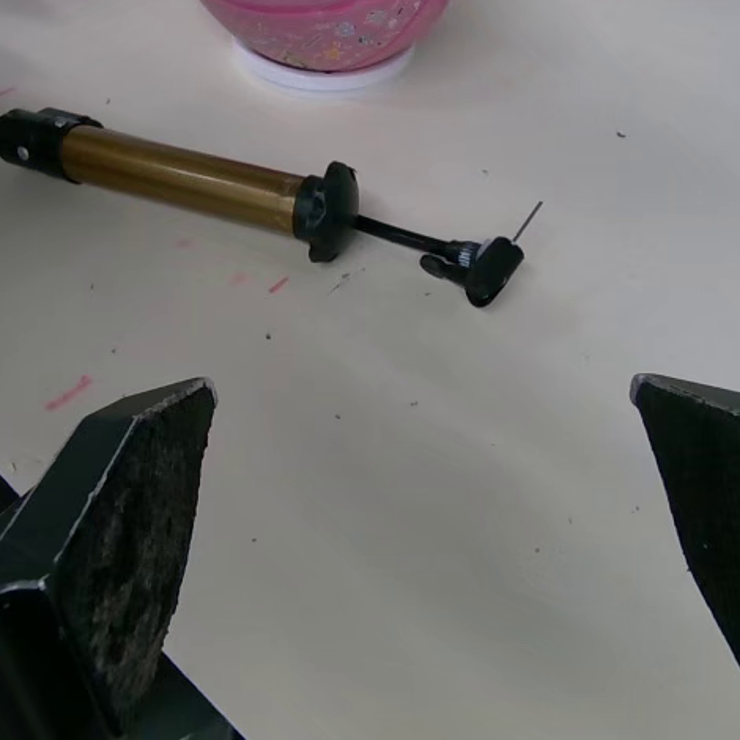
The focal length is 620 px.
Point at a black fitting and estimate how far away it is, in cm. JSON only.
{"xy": [27, 137], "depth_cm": 29.3}
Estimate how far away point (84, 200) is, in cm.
30.1
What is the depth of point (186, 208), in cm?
29.3
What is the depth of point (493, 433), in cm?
23.8
